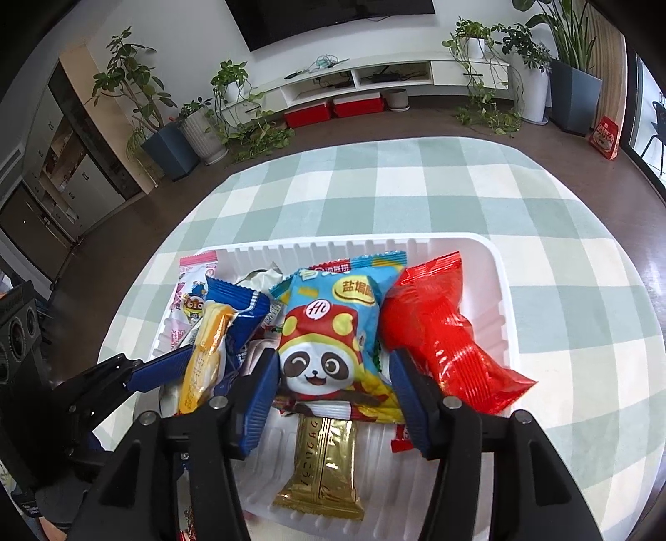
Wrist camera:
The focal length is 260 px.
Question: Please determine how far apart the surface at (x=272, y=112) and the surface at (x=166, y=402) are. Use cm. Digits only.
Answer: 198.9

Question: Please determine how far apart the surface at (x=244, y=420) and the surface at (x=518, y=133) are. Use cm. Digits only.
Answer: 192.9

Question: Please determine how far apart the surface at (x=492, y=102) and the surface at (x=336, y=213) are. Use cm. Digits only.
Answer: 189.4

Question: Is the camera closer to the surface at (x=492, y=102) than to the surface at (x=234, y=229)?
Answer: no

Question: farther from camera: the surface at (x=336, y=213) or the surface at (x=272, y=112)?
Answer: surface at (x=272, y=112)

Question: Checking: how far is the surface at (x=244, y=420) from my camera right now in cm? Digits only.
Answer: 6.9

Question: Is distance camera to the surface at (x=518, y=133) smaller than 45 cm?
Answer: no

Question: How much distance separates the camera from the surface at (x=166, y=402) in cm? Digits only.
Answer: 15.0

